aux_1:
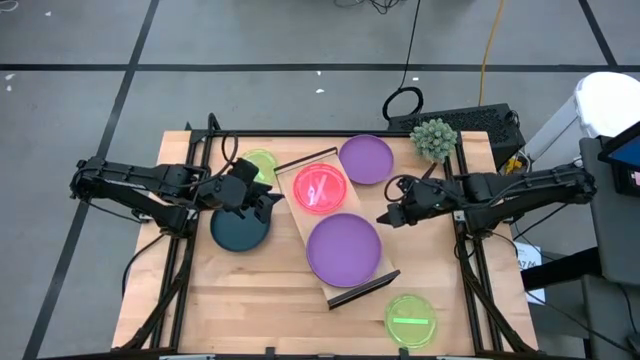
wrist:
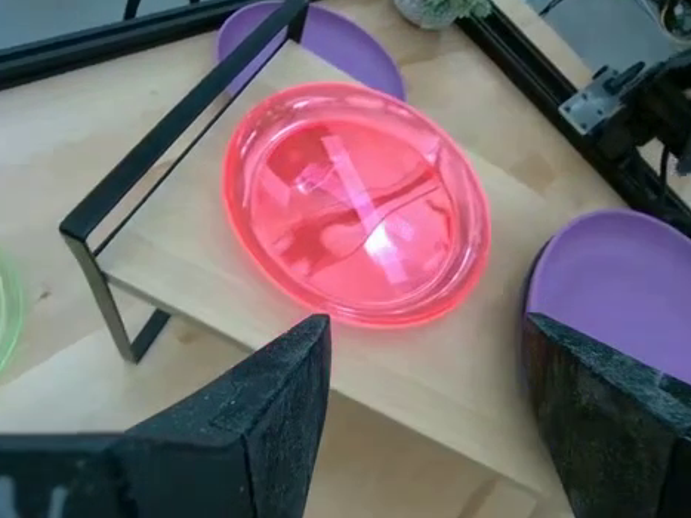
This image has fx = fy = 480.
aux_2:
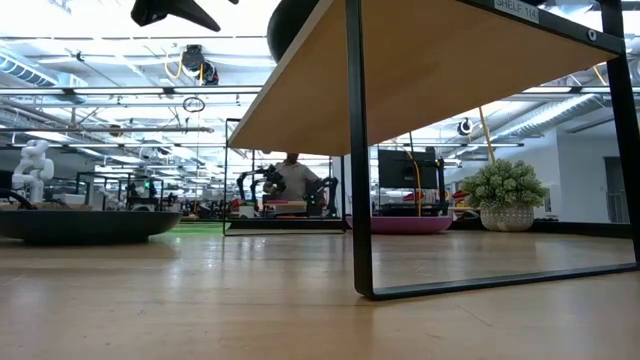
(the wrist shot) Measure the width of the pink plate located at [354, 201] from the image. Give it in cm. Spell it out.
sixteen centimetres
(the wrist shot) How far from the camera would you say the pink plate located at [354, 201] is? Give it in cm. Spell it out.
twenty-eight centimetres
